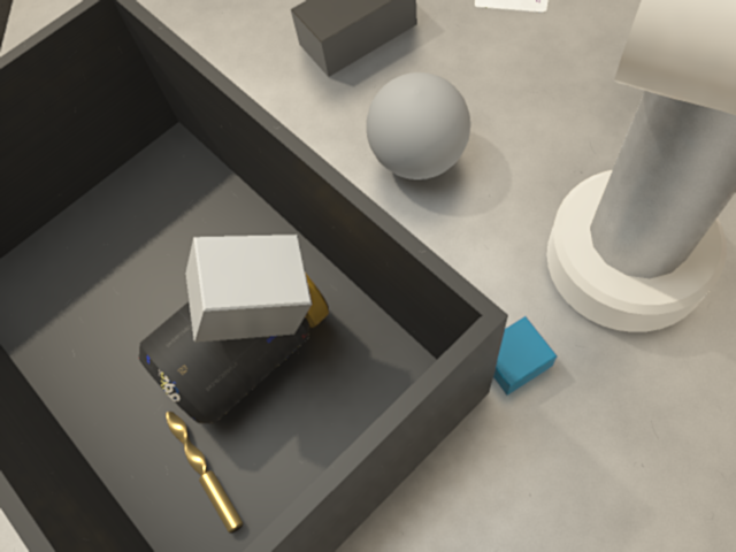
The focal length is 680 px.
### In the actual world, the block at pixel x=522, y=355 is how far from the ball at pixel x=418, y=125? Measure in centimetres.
14.7

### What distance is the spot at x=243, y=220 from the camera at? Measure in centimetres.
45.6

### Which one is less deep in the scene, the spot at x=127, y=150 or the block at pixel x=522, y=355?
block at pixel x=522, y=355

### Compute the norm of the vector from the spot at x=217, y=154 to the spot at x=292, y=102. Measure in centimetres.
7.0

